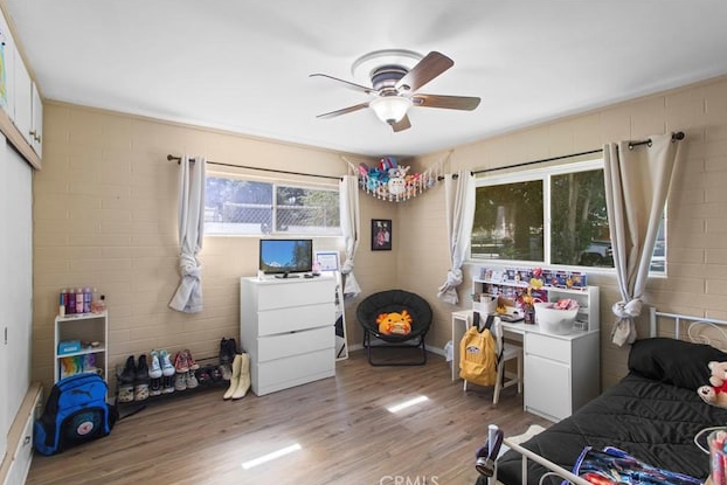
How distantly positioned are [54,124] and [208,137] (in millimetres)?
1190

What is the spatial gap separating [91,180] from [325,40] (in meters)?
2.44

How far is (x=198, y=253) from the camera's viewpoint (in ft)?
11.5

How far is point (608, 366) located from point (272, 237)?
3.47 m

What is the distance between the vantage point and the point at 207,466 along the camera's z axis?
232 cm

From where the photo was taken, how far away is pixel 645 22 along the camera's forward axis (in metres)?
1.89

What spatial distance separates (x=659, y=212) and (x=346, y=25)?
257cm

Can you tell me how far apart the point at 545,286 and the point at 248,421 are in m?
2.82

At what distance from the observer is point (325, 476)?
7.34ft

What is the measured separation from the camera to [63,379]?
105 inches

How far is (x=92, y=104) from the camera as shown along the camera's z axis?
3008 millimetres

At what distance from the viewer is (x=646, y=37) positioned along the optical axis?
203 cm

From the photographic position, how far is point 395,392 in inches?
135

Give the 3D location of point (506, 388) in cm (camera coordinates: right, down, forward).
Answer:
(141, 144, 355)

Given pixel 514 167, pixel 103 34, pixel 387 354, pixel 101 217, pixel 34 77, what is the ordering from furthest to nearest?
1. pixel 387 354
2. pixel 514 167
3. pixel 101 217
4. pixel 34 77
5. pixel 103 34

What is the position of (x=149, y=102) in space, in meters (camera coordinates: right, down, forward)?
(-1.75, -1.14, 2.96)

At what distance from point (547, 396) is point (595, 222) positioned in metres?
1.58

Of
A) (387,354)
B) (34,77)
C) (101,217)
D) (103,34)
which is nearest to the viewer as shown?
(103,34)

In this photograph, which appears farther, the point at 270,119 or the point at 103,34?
the point at 270,119

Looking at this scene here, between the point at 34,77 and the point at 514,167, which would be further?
the point at 514,167

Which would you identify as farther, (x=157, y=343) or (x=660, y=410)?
(x=157, y=343)

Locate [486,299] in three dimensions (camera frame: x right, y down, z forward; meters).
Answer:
(1.26, 0.58, 3.68)

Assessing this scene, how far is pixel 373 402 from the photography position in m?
3.21
